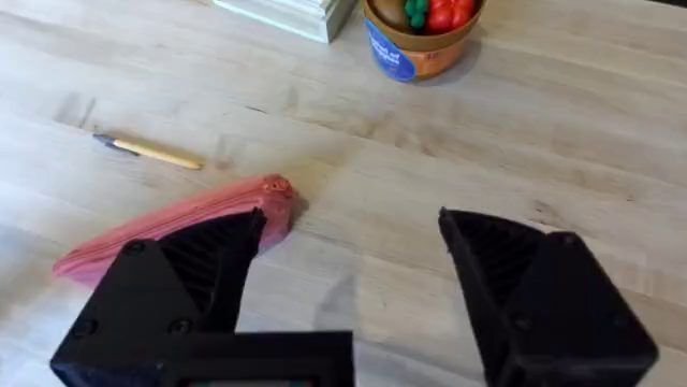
1. How far away from the viewer does point (76, 239) sit?
[A] 29.7 centimeters [B] 19.3 centimeters [C] 45.5 centimeters [D] 69.7 centimeters
C
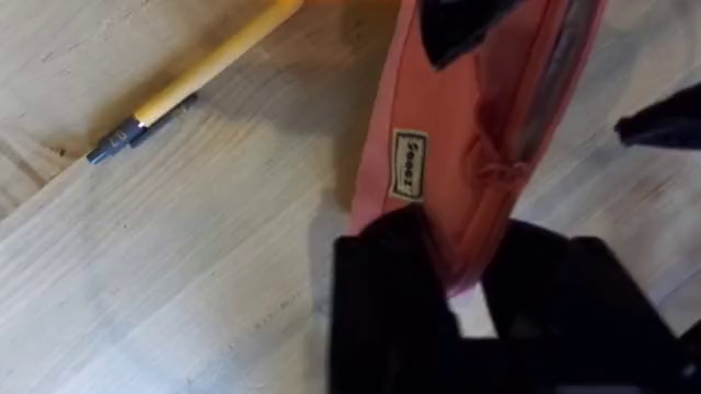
2. How far away from the viewer does the pen at (187, 81) sit?
[A] 15.1 centimeters [B] 21.1 centimeters
B
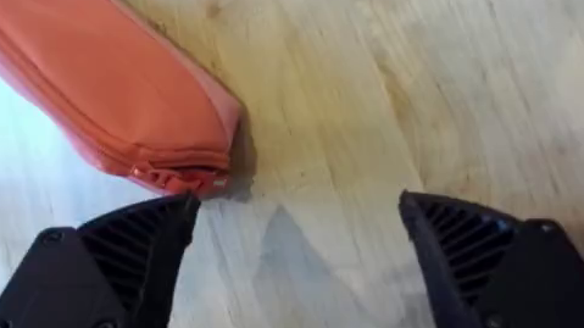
3. How far away from the viewer does the bag at (84, 59) sit?
[A] 15.4 centimeters [B] 9.9 centimeters [C] 24.0 centimeters
C
